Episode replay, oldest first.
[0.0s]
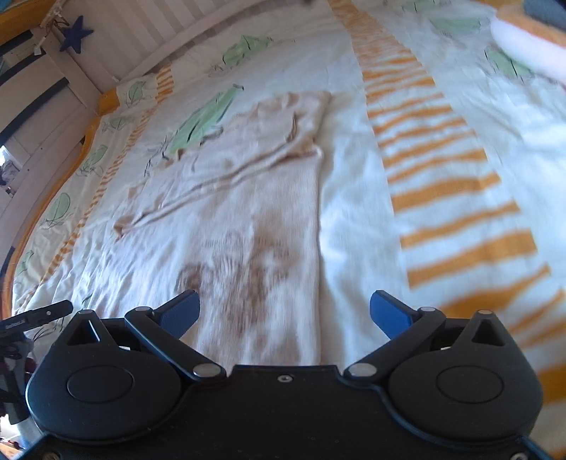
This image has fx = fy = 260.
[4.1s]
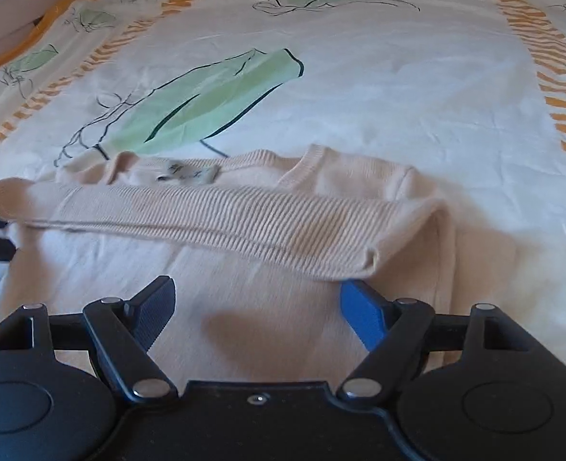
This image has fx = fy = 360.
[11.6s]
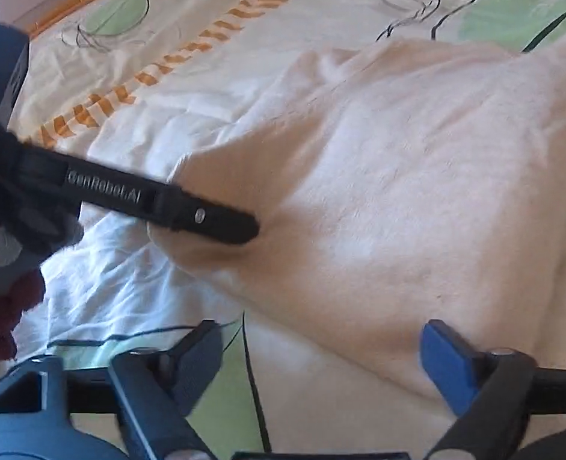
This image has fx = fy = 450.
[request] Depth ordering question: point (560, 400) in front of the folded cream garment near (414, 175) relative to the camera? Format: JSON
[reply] {"result": true}
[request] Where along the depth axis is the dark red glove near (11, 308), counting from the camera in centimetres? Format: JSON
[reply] {"result_cm": 20.3}
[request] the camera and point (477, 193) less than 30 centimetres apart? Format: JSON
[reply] {"result": true}
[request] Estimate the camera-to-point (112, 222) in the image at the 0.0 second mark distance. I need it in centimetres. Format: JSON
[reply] {"result_cm": 48.0}
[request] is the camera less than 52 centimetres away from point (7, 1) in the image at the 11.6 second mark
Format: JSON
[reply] {"result": false}
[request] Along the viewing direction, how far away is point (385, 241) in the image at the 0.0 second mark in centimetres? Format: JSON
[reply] {"result_cm": 18.6}
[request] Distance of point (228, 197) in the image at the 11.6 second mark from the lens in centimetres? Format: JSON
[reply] {"result_cm": 23.3}
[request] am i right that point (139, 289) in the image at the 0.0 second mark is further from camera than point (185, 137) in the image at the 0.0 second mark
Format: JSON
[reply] {"result": false}
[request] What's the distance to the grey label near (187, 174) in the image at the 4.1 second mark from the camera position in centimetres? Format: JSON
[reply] {"result_cm": 26.5}
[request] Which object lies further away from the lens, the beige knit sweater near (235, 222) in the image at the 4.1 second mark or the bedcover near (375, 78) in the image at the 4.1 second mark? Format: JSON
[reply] {"result": "bedcover"}
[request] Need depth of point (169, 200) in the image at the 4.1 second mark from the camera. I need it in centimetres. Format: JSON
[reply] {"result_cm": 18.7}
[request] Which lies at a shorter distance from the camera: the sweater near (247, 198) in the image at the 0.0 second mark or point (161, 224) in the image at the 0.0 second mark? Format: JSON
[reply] {"result": "sweater near (247, 198) in the image at the 0.0 second mark"}
